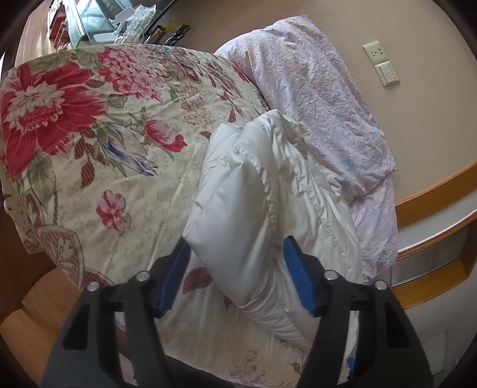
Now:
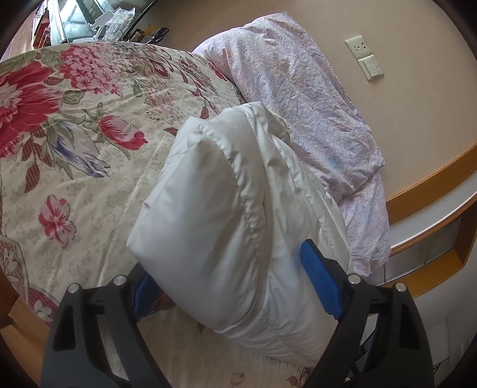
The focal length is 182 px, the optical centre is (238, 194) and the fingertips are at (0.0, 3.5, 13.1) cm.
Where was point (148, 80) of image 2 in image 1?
[182, 85]
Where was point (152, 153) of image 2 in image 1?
[191, 155]
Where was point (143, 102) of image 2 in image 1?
[180, 107]
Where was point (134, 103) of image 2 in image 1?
[172, 108]
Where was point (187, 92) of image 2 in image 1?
[216, 96]
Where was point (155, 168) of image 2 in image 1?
[194, 168]
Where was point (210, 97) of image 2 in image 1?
[236, 100]
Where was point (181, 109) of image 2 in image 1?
[212, 113]
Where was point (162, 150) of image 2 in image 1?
[199, 152]
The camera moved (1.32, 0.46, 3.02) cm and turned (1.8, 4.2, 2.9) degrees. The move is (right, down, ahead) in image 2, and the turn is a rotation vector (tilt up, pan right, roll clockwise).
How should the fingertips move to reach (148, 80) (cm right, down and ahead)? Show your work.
In image 1: (182, 85)
Lens distortion: too large to triangulate
Estimated depth ≈ 16.8 cm
Right of the camera ≈ -10.8 cm
Down from the camera ≈ -13.6 cm
Offset = (right, down, depth) - fingertips = (-10.8, -13.6, 16.8) - (0.0, 3.5, 13.1) = (-10.8, -17.1, 3.7) cm
Between the fingers? no
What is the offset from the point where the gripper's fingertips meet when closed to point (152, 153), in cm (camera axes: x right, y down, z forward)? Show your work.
In image 1: (191, 155)
Lens distortion: too large to triangulate
Estimated depth ≈ 14.3 cm
Right of the camera ≈ -7.4 cm
Down from the camera ≈ -3.5 cm
Offset = (right, down, depth) - fingertips = (-7.4, -3.5, 14.3) - (0.0, 3.5, 13.1) = (-7.4, -7.0, 1.2) cm
Between the fingers? no
